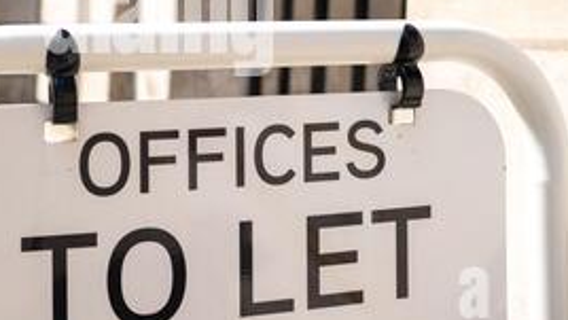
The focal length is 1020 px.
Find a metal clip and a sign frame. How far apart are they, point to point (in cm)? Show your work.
Metal clip: pixel (62, 87), depth ≈ 82.9 cm
Sign frame: pixel (289, 54), depth ≈ 87.6 cm
Gap in the image plane ≈ 19.2 cm
Depth gap = 87.6 − 82.9 = 4.7 cm
Total distance = √(gap in the image plane² + depth gap²) = √(19.2² + 4.7²) = 19.8 cm
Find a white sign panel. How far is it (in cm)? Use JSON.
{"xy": [219, 223], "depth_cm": 87.7}
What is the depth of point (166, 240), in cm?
86.8
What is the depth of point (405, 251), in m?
0.92
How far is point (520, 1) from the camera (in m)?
1.19
